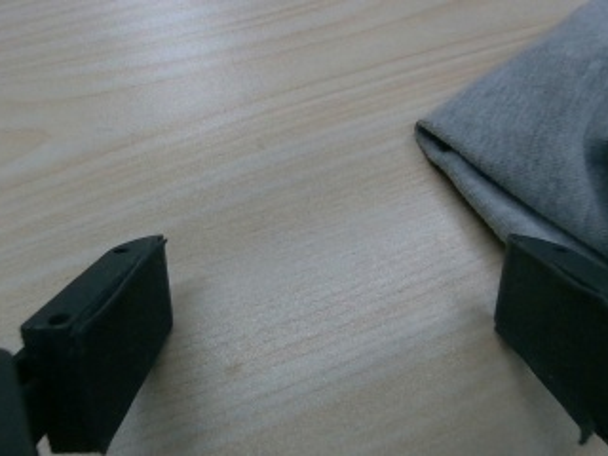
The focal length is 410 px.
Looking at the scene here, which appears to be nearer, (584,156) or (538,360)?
(538,360)

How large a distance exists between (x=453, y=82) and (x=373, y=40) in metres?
0.034

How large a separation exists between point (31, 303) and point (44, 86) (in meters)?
0.080

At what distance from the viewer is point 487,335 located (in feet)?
0.329

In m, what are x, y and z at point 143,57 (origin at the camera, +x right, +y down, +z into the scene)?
(-0.058, -0.061, 0.147)

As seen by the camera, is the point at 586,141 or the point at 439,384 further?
the point at 586,141

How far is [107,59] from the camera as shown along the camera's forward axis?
0.479 feet

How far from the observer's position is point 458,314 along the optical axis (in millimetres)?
101

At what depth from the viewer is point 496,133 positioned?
120 millimetres

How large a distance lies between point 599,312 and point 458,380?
0.039 meters

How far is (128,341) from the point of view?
0.071 metres

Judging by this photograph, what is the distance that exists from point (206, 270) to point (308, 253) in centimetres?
2.7

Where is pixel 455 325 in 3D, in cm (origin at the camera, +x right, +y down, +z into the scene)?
(3.7, 2.4, 10.0)

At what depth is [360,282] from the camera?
10.5cm

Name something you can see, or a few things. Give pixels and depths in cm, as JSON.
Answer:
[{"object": "grey garment", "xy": [605, 143], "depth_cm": 10.5}]

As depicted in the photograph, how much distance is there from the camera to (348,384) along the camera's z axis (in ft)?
0.304

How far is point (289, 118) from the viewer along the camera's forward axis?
13.3 centimetres

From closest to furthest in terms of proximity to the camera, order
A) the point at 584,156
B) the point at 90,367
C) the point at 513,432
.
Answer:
the point at 90,367 < the point at 513,432 < the point at 584,156
